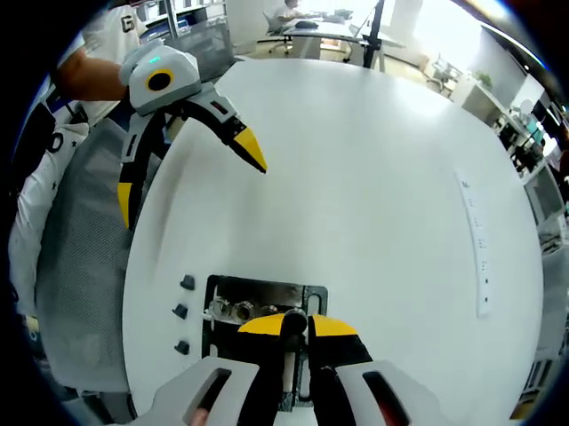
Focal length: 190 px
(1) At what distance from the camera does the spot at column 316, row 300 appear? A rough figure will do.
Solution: 20 cm
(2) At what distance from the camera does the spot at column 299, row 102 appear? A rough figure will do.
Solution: 33 cm
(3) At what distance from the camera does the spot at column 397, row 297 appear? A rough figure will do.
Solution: 20 cm
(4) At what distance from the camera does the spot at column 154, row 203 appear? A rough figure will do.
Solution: 24 cm
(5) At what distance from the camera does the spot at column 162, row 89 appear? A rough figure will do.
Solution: 12 cm
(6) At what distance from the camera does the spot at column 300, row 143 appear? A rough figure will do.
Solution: 29 cm
